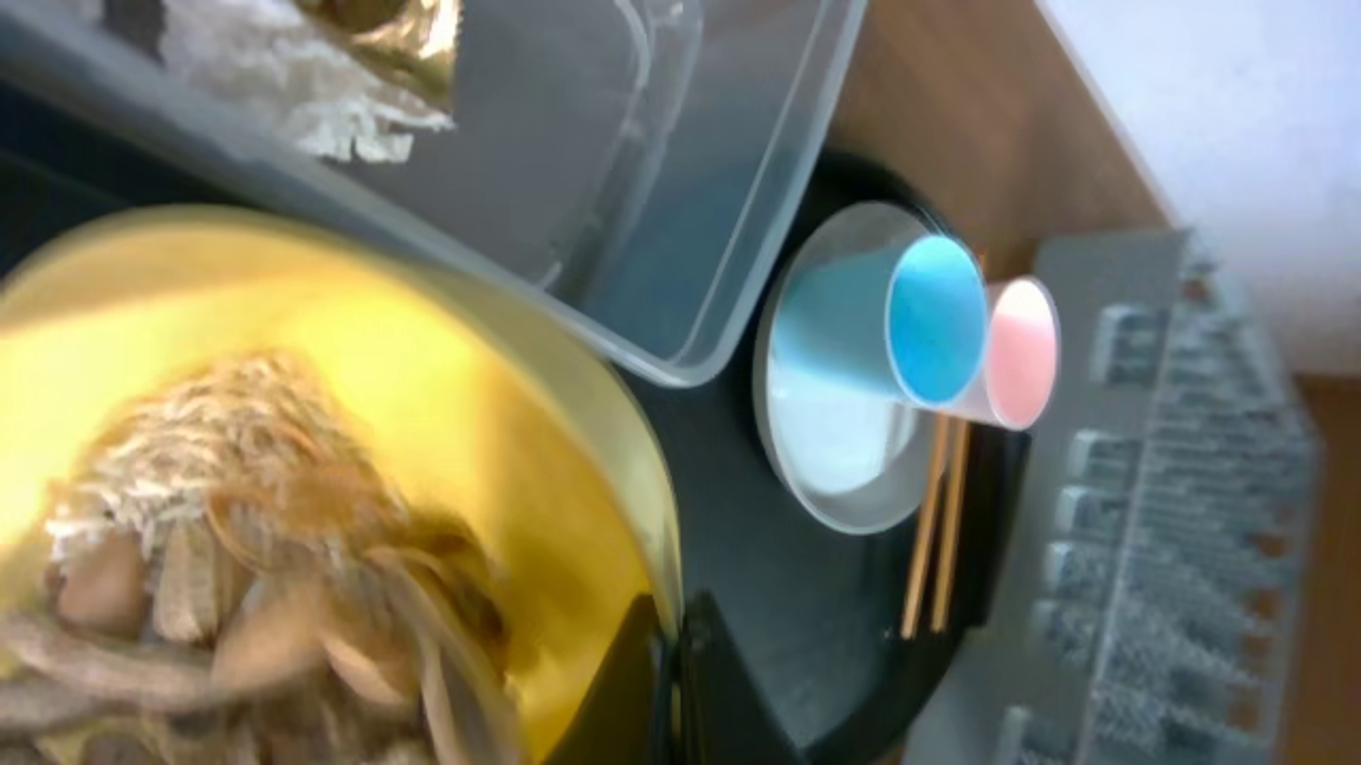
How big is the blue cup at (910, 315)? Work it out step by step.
Real size ≈ 9.8 cm
Edge pixels: (789, 283), (984, 335)
Size in pixels = sqrt((984 - 789)^2 + (335 - 283)^2) = 202 px
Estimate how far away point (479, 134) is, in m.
0.27
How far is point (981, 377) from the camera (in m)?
0.34
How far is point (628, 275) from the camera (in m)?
0.28
